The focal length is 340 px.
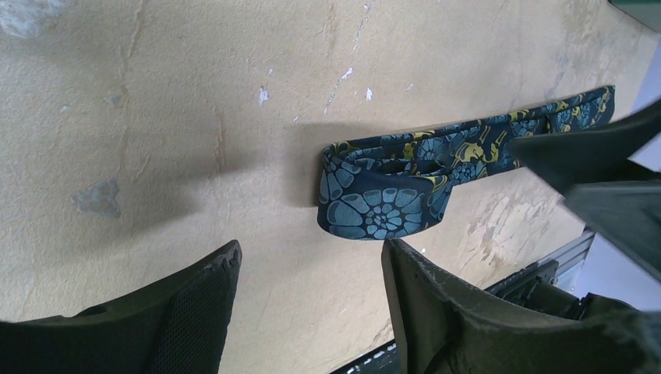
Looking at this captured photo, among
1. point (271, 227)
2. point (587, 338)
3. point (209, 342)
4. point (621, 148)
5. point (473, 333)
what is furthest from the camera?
point (621, 148)

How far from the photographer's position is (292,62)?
6.68 inches

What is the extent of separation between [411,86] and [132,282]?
0.656ft

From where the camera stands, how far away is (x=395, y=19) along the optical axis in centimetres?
20.0

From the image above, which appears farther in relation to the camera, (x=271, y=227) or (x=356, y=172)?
(x=271, y=227)

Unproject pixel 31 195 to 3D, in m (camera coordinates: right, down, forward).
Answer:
(-0.114, 0.002, 0.124)

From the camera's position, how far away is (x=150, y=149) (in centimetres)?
14.4

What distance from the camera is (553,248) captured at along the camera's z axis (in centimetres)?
56.6

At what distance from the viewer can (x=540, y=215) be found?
0.475 metres

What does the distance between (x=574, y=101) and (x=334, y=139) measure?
13.62 inches

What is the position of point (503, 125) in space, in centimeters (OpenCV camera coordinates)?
(15.4, -6.0, 30.5)

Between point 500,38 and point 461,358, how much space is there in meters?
0.278

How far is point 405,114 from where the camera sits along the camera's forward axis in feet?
0.766

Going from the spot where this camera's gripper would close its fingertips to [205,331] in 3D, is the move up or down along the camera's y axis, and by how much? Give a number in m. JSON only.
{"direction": "down", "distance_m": 0.019}

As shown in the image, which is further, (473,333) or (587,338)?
(473,333)

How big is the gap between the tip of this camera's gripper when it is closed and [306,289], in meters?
0.096

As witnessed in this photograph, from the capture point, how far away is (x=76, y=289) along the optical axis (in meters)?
0.144

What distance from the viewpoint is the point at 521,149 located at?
25.4 centimetres

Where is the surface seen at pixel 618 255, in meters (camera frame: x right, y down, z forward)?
(0.567, 0.130, 0.663)

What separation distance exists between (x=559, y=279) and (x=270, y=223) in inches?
25.87

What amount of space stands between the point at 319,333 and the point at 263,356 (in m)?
0.048

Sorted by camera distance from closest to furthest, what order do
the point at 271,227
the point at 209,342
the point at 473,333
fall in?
the point at 473,333 < the point at 209,342 < the point at 271,227

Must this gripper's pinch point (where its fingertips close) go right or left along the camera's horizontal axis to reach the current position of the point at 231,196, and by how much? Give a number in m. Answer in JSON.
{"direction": "left", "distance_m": 0.046}

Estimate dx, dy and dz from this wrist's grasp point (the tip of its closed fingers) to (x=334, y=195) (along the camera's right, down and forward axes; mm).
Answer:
(7, -22, 34)

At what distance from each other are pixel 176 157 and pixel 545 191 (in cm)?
46.4

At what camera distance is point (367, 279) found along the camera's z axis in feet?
0.889

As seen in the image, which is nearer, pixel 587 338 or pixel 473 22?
pixel 587 338
